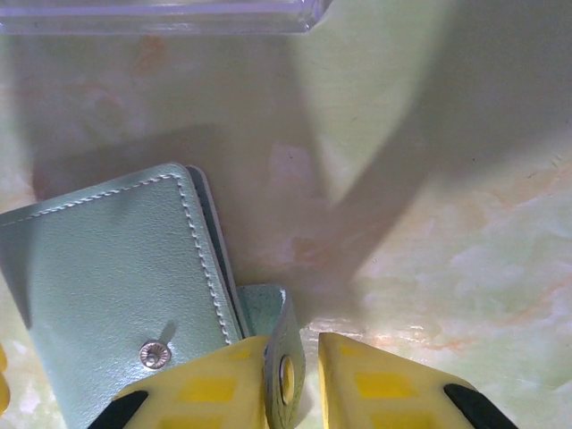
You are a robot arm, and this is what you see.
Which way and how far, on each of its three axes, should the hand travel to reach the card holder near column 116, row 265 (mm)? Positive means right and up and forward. -51, 17, 15
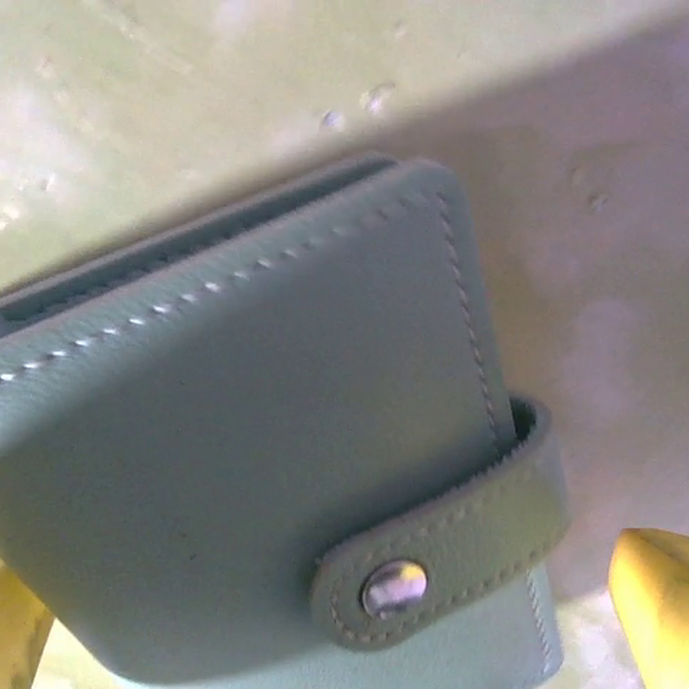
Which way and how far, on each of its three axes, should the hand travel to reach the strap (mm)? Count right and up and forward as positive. 19, 17, -12
